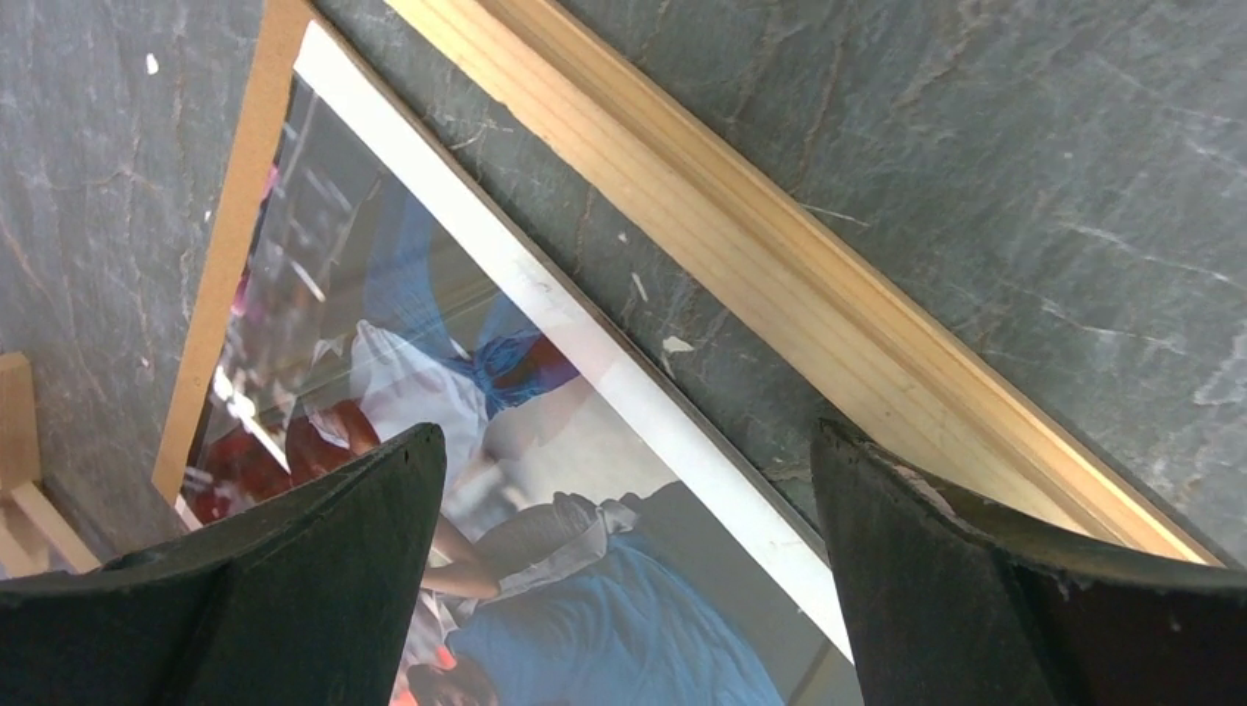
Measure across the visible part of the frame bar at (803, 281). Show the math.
True size ≈ 2.8 cm
Edge pixels: (758, 335), (839, 238)
Size in the image = √((839 − 758)² + (335 − 238)²) = 126 px
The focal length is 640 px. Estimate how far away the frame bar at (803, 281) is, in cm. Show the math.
Depth = focal length × true size ÷ size in the image = 640 × 2.8 ÷ 126 = 14.2 cm
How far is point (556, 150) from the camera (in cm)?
15.9
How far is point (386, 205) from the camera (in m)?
0.190
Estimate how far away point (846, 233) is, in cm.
13.3
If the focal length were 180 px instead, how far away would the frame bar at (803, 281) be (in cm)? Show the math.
Depth = focal length × true size ÷ size in the image = 180 × 2.8 ÷ 126 = 4.0 cm
